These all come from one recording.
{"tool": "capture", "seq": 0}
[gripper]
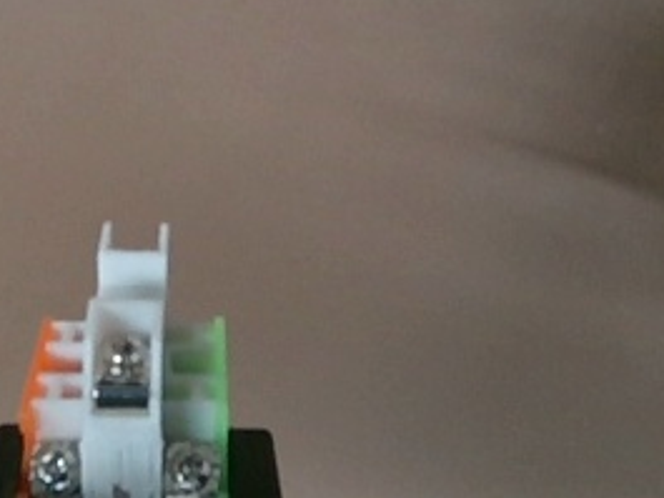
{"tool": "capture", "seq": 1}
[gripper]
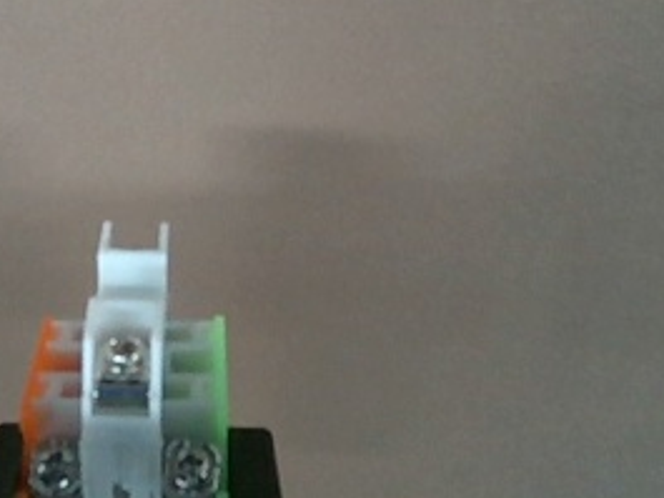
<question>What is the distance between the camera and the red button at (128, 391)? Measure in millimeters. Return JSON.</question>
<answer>{"answer_mm": 133}</answer>
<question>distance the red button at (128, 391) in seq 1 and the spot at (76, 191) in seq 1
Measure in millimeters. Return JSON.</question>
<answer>{"answer_mm": 90}</answer>
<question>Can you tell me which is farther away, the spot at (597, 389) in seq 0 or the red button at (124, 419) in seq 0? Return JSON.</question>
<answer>{"answer": "spot at (597, 389) in seq 0"}</answer>
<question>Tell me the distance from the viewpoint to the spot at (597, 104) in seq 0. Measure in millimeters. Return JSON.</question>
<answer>{"answer_mm": 441}</answer>
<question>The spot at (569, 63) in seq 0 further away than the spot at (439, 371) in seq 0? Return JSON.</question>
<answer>{"answer": false}</answer>
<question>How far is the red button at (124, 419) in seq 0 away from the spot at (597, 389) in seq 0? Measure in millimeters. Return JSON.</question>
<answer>{"answer_mm": 414}</answer>
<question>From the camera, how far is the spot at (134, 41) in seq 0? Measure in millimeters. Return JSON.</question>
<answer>{"answer_mm": 408}</answer>
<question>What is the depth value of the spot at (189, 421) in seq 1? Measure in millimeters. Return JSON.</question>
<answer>{"answer_mm": 141}</answer>
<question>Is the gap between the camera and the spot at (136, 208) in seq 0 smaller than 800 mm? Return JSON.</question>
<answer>{"answer": true}</answer>
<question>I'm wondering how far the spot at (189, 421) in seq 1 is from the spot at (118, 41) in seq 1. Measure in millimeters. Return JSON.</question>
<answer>{"answer_mm": 92}</answer>
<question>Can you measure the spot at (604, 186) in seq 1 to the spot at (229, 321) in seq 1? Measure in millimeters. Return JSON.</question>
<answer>{"answer_mm": 91}</answer>
